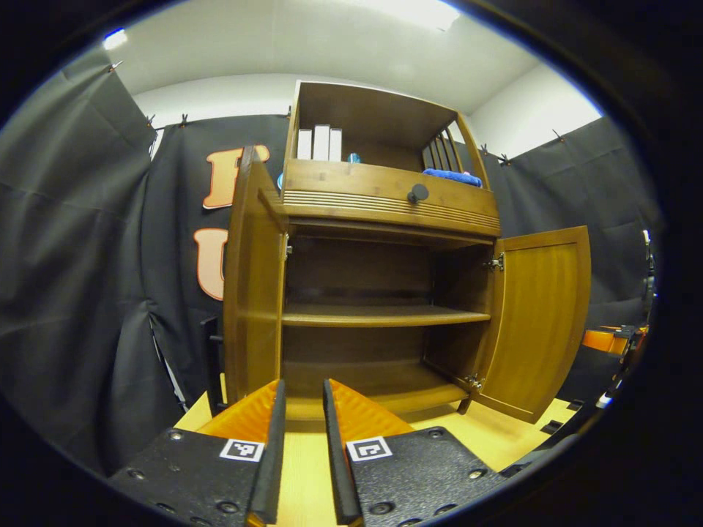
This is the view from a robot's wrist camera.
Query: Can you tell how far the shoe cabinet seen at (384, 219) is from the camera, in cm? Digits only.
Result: 47.5
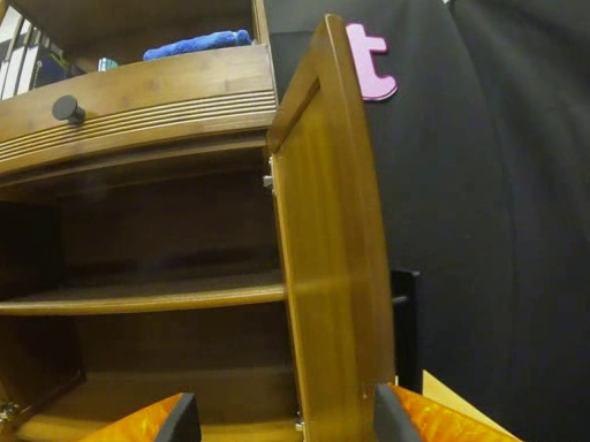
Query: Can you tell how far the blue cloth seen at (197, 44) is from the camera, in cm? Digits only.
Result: 52.1
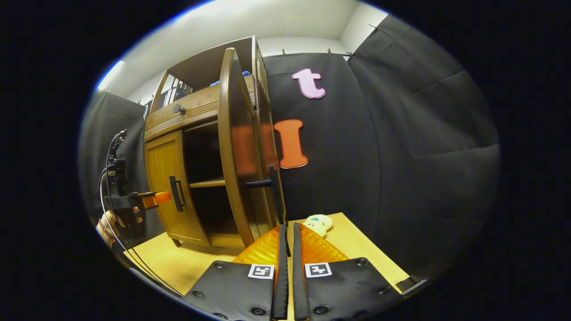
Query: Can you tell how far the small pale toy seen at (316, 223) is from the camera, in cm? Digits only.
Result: 47.7
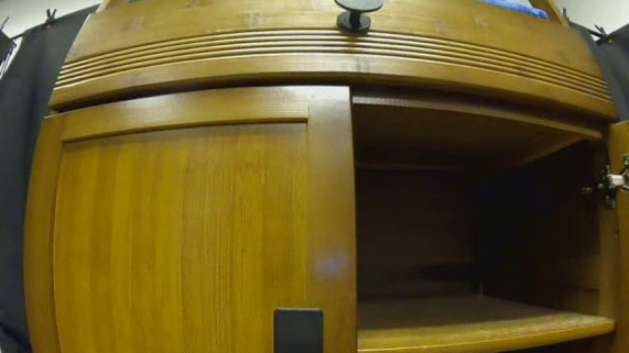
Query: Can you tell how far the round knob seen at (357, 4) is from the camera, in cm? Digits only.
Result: 25.0
